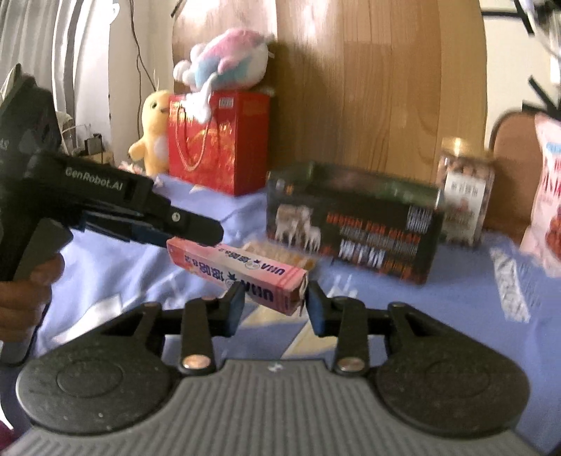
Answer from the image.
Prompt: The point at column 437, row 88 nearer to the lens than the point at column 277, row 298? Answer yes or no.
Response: No.

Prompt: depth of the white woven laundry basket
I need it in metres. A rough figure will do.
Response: White woven laundry basket not visible.

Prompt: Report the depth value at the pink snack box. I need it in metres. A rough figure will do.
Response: Around 0.14 meters.

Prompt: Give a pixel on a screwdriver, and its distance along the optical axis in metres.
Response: Not found.

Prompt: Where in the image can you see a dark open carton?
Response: column 351, row 221

